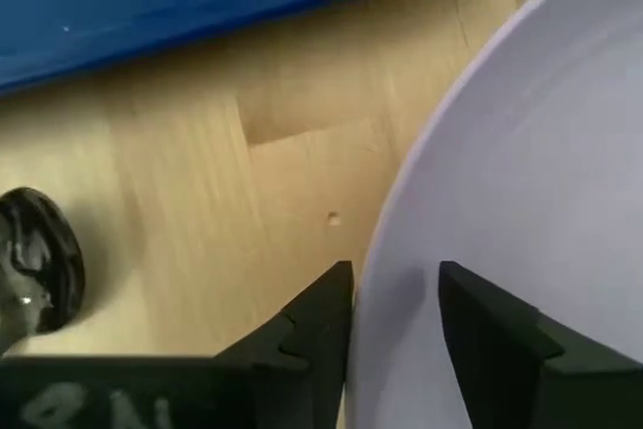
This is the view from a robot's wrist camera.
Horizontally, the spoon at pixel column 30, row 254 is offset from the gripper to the left.
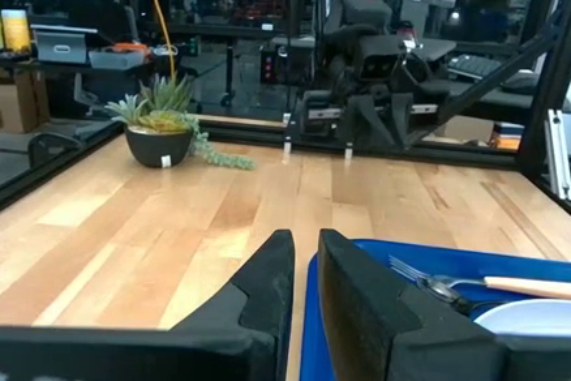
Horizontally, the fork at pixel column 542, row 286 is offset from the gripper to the right.
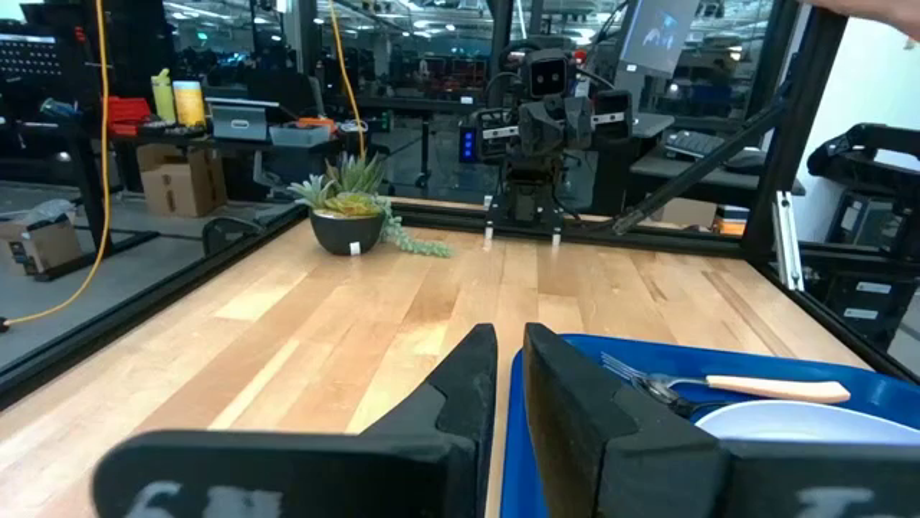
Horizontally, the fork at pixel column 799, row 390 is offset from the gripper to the right.
